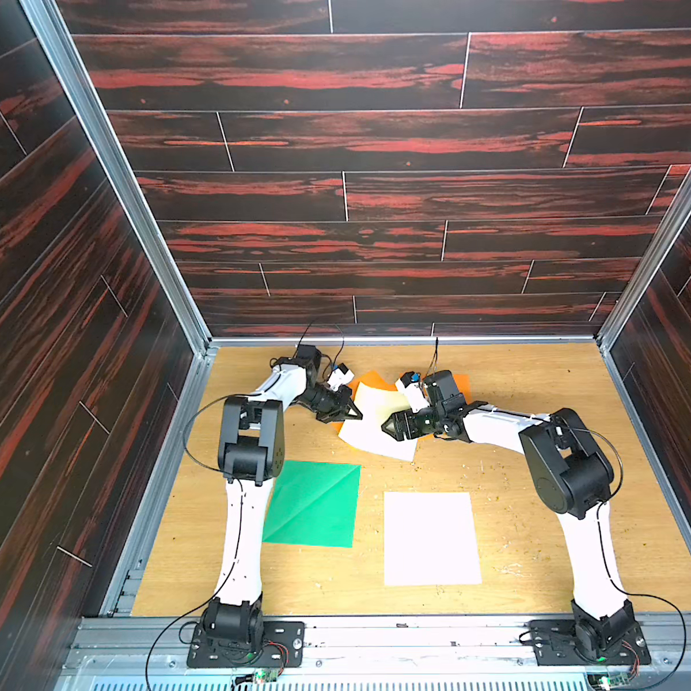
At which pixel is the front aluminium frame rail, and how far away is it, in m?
(476, 653), 0.739 m
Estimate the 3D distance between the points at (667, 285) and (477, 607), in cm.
84.4
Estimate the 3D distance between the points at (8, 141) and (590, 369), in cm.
130.5
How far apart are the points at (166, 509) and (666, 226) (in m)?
1.284
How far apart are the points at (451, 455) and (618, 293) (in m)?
0.645
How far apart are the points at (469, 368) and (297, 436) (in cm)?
49.9
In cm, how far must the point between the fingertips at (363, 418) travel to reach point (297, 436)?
16.7
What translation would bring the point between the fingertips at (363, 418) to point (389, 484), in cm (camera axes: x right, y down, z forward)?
6.5, 14.1, -10.6
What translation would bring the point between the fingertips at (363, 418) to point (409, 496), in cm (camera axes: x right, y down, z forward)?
10.8, 16.3, -12.2
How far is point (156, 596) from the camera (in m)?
0.815
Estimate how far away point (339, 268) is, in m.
1.062
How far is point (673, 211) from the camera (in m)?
0.931
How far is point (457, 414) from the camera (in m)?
0.799
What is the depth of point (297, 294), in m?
1.125
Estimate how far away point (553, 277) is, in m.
1.088
